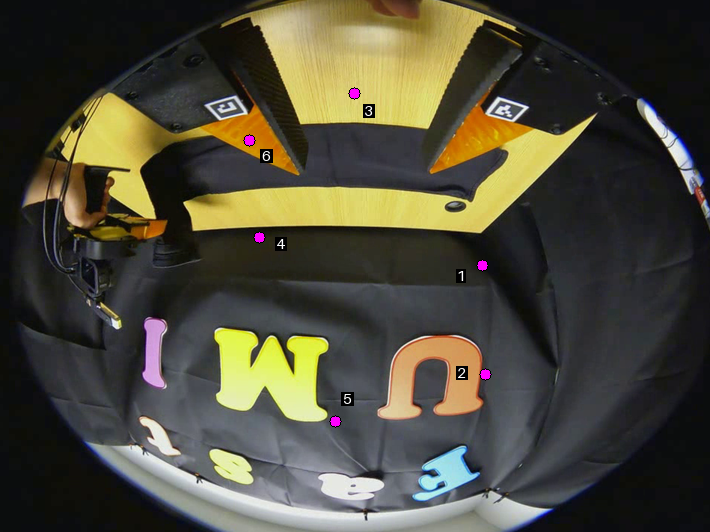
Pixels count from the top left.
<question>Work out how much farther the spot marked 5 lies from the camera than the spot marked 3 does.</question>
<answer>293 millimetres</answer>
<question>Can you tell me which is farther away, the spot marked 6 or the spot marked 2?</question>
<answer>the spot marked 2</answer>
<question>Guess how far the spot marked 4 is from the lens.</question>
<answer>664 millimetres</answer>
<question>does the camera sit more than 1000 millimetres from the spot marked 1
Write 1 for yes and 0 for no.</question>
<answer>0</answer>
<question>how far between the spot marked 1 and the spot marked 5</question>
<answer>639 millimetres</answer>
